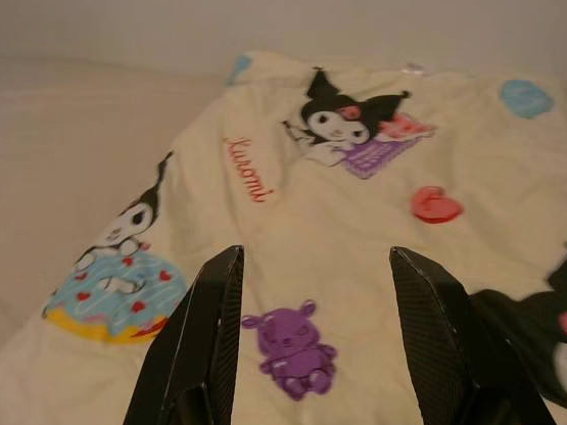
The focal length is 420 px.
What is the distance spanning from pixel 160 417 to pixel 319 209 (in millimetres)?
539

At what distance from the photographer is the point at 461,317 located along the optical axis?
0.257 ft

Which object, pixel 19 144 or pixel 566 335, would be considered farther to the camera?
pixel 19 144

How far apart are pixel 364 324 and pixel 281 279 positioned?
0.111 meters

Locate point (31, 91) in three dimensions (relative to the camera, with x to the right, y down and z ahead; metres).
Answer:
(-0.549, -0.263, 0.899)

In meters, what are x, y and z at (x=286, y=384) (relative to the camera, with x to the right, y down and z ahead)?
(0.003, 0.169, 0.410)

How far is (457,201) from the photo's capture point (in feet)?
1.930

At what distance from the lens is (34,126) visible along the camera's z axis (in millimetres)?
820

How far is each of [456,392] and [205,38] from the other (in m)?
0.941

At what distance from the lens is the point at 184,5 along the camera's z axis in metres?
0.862

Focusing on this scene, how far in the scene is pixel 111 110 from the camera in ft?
2.779

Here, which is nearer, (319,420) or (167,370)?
(167,370)

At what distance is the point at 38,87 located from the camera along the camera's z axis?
35.81 inches

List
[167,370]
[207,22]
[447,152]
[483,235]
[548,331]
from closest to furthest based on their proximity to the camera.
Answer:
1. [167,370]
2. [548,331]
3. [483,235]
4. [447,152]
5. [207,22]

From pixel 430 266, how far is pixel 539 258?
0.497 m

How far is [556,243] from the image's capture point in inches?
20.42

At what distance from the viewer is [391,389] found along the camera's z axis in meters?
0.385

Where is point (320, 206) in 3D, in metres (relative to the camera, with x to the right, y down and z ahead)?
(0.053, -0.008, 0.601)

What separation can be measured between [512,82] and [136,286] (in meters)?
0.724

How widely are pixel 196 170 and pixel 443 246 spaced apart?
35.9cm

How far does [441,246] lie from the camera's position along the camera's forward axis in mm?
538

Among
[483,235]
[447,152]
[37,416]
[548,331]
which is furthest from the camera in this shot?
[447,152]
